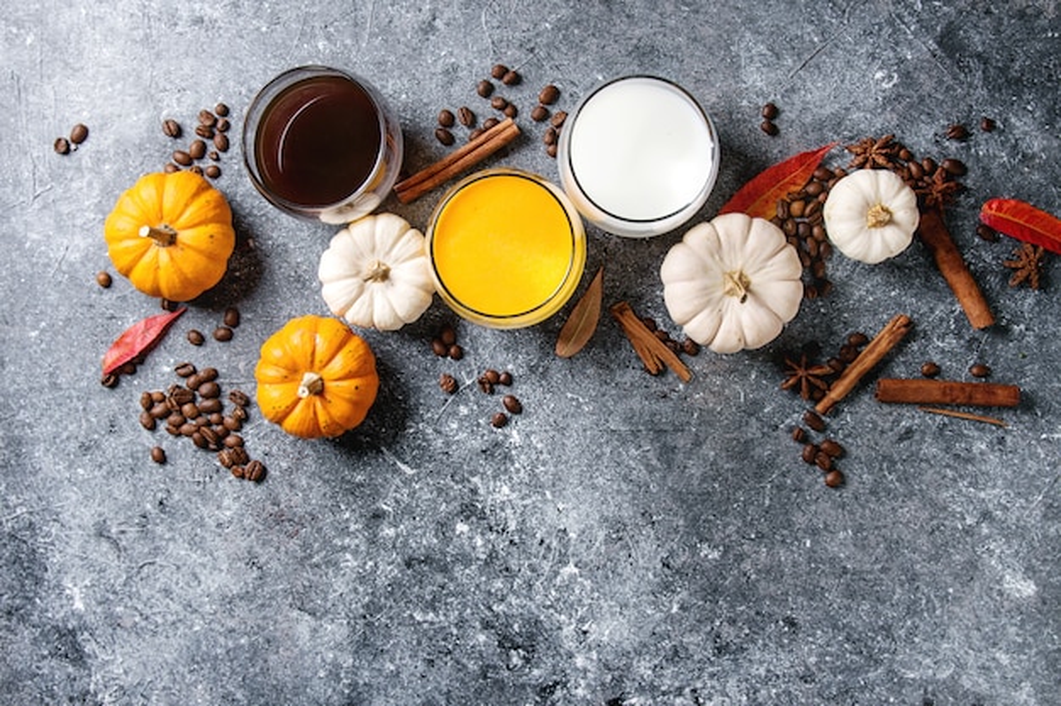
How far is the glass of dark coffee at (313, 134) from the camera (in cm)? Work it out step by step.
Endpoints: (241, 144), (404, 144)
Actual size ≈ 9.2 cm
Size in pixels = 404 − 241 = 163 px
Focal length ≈ 1380 px
Distance from the camera = focal length × actual size ÷ size in pixels = 1380 × 9.2 ÷ 163 = 77.9 cm
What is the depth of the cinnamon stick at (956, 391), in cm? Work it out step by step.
Endpoints: (876, 390), (1021, 395)
Actual size ≈ 8.4 cm
Size in pixels = √((1021 − 876)² + (395 − 390)²) = 145 px
Distance from the camera = focal length × actual size ÷ size in pixels = 1380 × 8.4 ÷ 145 = 79.9 cm
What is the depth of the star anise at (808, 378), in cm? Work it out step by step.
Endpoints: (785, 360), (831, 380)
Actual size ≈ 2.9 cm
Size in pixels = √((831 − 785)² + (380 − 360)²) = 50 px
Distance from the camera = focal length × actual size ÷ size in pixels = 1380 × 2.9 ÷ 50 = 80.0 cm
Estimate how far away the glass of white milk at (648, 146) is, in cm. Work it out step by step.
Endpoints: (638, 75), (638, 238)
Actual size ≈ 9.1 cm
Size in pixels = 238 − 75 = 163 px
Distance from the camera = focal length × actual size ÷ size in pixels = 1380 × 9.1 ÷ 163 = 77.0 cm
